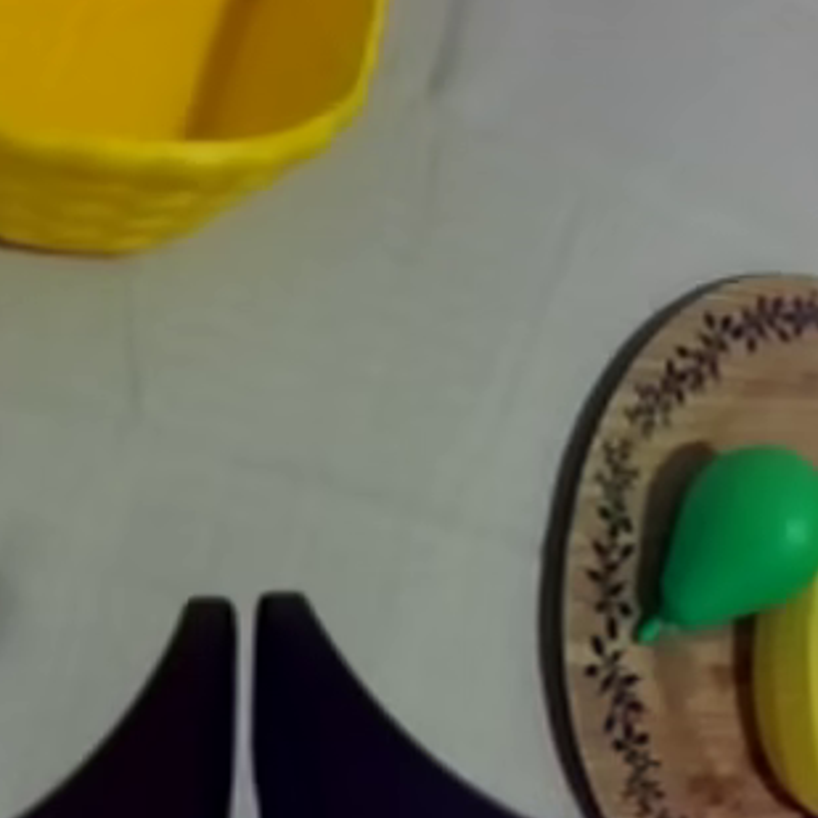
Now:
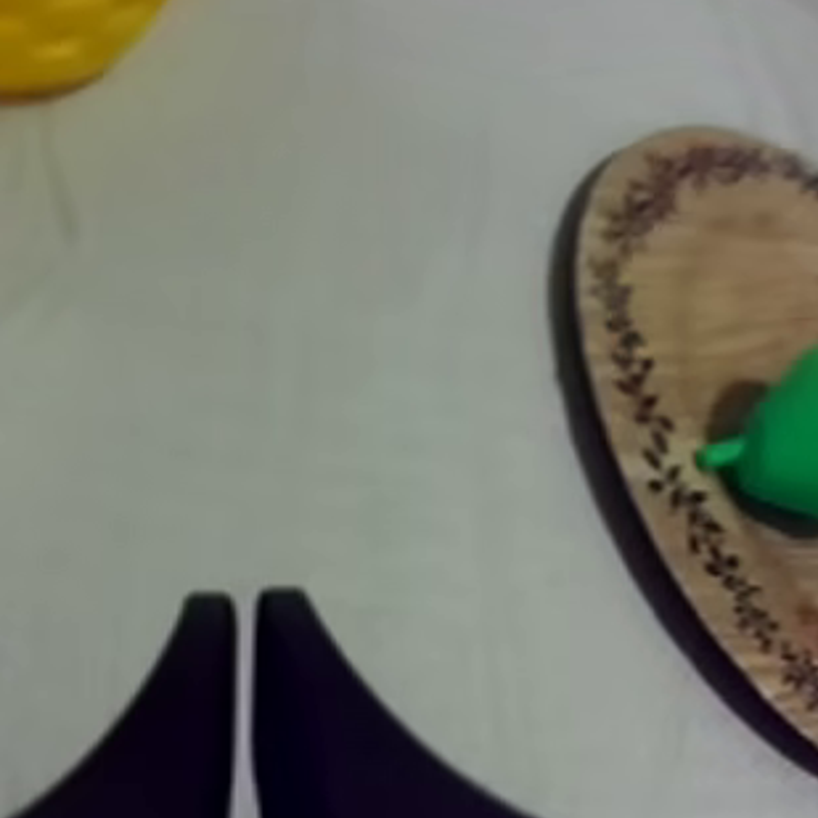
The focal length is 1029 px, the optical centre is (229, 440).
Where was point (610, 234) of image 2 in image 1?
[635, 411]
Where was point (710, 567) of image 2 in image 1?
[618, 743]
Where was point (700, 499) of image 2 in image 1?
[631, 680]
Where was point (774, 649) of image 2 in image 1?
[651, 815]
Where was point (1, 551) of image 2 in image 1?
[48, 688]
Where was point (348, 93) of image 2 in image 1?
[423, 235]
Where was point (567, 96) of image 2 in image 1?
[651, 227]
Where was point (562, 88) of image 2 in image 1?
[648, 217]
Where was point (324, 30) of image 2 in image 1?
[417, 151]
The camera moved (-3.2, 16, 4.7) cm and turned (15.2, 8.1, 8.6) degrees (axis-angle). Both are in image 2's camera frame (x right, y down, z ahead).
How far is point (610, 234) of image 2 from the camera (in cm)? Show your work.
Same point in image 1: (635, 411)
Lens distortion: too large to triangulate
Depth by eye ~ 38.0 cm
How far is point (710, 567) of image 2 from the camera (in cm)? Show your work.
Same point in image 1: (618, 743)
Lens distortion: too large to triangulate
Depth by eye ~ 31.6 cm
